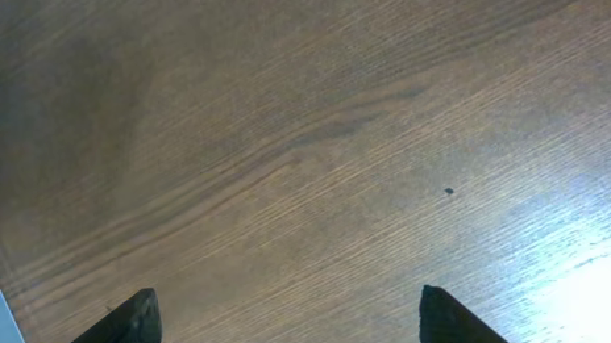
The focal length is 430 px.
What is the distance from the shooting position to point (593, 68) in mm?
290

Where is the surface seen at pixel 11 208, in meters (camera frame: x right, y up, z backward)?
(-0.230, -0.029, -0.319)

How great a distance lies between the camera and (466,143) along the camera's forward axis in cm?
29.6

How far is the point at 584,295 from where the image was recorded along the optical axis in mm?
290

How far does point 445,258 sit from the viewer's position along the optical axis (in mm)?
296

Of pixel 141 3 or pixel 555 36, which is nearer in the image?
pixel 555 36

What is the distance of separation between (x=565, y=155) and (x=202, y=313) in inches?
10.71

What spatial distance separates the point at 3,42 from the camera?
0.322 m

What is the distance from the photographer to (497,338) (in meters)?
0.073

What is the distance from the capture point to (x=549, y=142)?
29.2cm

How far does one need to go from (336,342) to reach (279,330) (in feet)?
0.131

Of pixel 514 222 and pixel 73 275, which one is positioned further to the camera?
pixel 73 275

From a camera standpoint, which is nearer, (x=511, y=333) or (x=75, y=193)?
(x=511, y=333)

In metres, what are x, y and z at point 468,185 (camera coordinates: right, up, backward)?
(0.109, -0.010, -0.296)

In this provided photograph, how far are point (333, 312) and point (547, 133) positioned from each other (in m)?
0.188

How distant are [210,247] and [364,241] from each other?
0.110 metres

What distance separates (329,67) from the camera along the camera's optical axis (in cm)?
30.3

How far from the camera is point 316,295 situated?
302mm

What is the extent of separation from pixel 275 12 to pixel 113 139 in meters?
0.154

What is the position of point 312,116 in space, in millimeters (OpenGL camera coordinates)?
(5, 39, -303)

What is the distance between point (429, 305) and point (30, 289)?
33.4 centimetres
